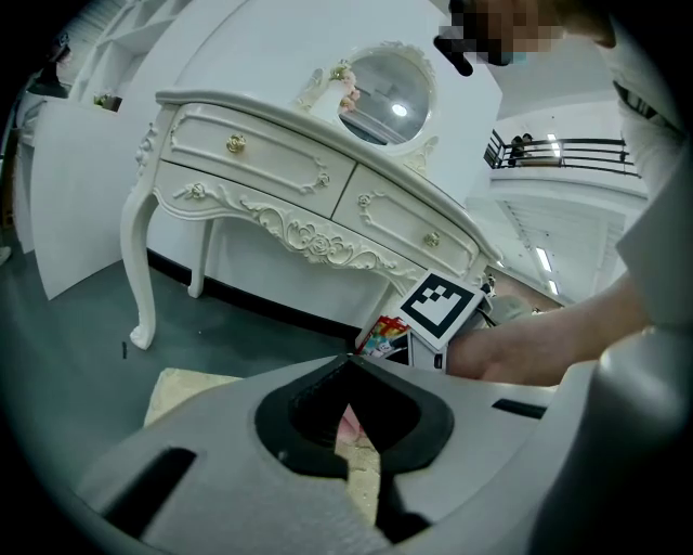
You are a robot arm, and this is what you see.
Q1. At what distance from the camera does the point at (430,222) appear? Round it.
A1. 31 cm.

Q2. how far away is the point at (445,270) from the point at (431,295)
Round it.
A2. 26 cm.

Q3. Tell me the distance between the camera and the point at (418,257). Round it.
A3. 33 cm.

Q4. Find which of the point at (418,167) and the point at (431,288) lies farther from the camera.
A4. The point at (418,167).

